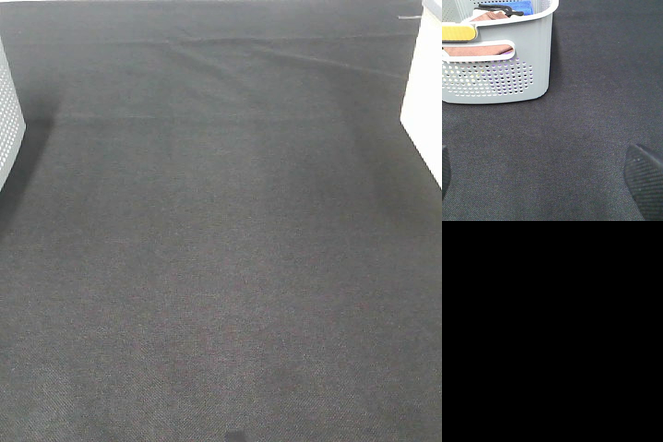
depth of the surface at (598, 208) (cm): 33.1
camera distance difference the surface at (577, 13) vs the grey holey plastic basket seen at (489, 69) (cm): 28.5
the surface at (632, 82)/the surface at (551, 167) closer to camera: surface at (551, 167)
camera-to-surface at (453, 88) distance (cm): 38.9
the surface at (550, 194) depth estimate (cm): 34.0
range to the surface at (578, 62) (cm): 51.1
